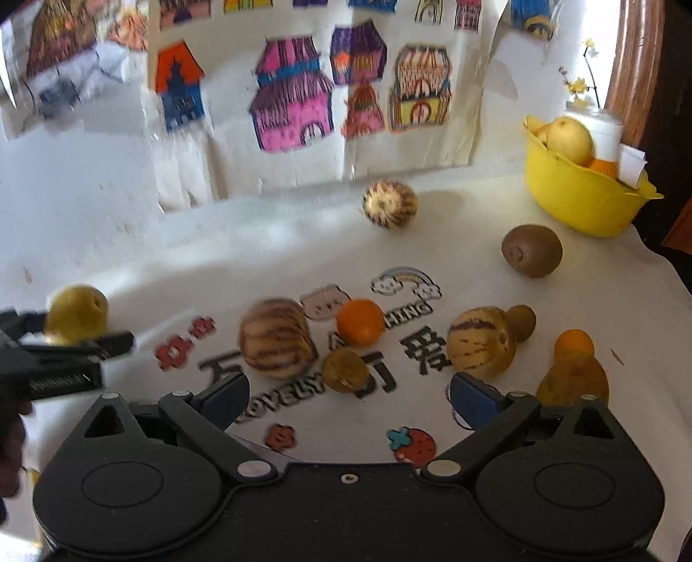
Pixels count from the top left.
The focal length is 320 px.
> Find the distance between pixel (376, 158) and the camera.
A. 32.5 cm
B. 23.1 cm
A. 32.5 cm
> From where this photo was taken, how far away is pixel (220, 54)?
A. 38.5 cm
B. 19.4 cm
B. 19.4 cm
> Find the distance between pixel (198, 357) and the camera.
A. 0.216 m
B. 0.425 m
A. 0.216 m
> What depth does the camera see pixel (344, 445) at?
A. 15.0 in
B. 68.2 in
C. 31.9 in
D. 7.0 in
D. 7.0 in
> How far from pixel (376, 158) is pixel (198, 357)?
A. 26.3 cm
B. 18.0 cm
A. 26.3 cm
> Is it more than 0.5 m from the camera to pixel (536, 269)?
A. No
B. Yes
A. No
